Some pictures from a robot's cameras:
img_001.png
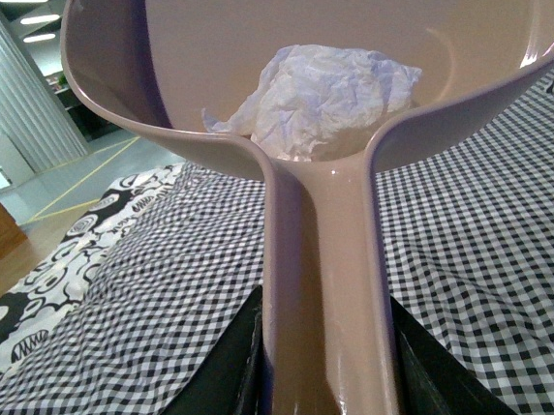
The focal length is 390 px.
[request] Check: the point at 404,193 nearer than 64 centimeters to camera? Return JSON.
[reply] {"estimate": false}
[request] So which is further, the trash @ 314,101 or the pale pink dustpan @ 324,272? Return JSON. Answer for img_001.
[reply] {"estimate": "trash"}
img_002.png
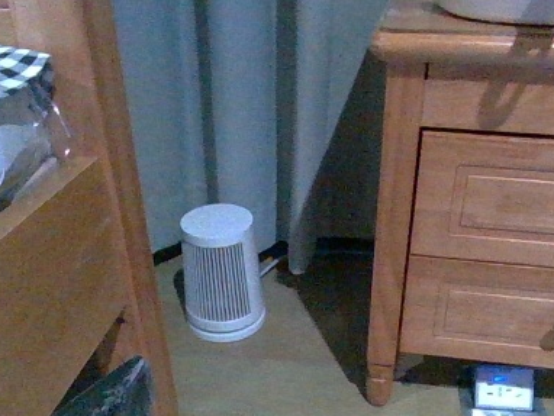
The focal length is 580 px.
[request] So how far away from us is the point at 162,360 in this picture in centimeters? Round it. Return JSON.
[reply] {"estimate_cm": 70}
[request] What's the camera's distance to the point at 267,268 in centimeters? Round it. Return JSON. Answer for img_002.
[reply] {"estimate_cm": 109}
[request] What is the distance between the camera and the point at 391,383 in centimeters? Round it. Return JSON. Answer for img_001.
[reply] {"estimate_cm": 8}
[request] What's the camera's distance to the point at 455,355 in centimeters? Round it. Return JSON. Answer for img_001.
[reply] {"estimate_cm": 45}
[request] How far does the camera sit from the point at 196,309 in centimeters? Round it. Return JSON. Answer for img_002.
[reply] {"estimate_cm": 93}
